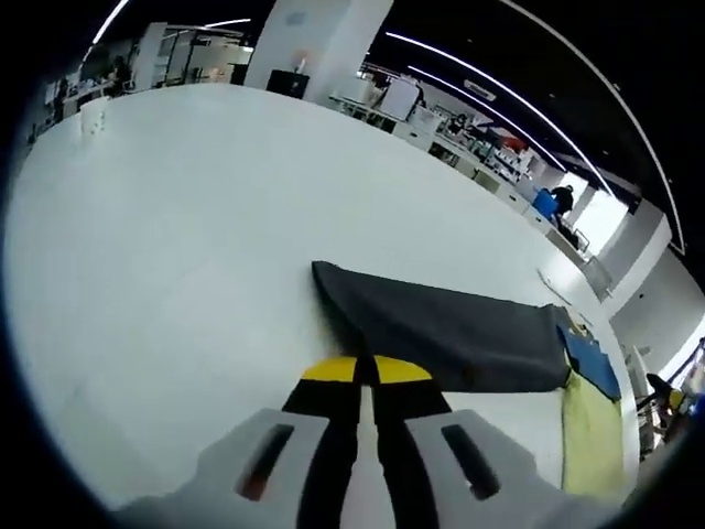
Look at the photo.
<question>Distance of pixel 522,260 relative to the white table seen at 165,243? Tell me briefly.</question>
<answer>57.7 cm</answer>
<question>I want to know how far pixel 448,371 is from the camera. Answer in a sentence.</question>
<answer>It's about 15.0 cm away.</answer>
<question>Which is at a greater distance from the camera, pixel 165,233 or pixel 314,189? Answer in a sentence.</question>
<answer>Pixel 314,189 is further away.</answer>
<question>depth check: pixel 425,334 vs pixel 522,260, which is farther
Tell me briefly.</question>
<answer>Pixel 522,260, by depth.</answer>
